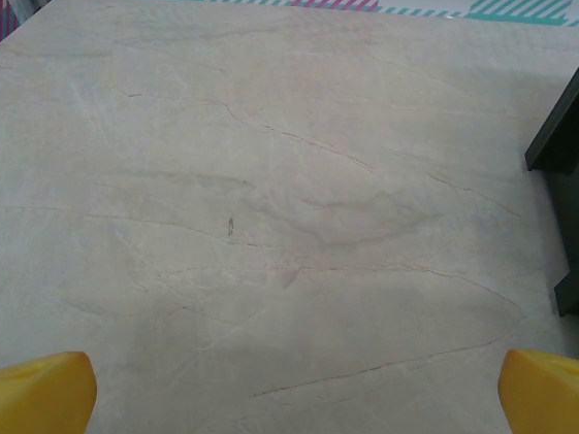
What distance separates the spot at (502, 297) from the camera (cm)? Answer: The depth is 17.5 centimetres.
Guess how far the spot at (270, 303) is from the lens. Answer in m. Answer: About 0.173 metres from the camera.
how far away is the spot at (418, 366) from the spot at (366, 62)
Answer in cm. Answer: I get 23.0 centimetres.
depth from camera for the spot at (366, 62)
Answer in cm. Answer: Depth: 30.5 centimetres.
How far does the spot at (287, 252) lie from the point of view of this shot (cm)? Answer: 19.1 centimetres.
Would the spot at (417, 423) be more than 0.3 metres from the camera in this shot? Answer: no
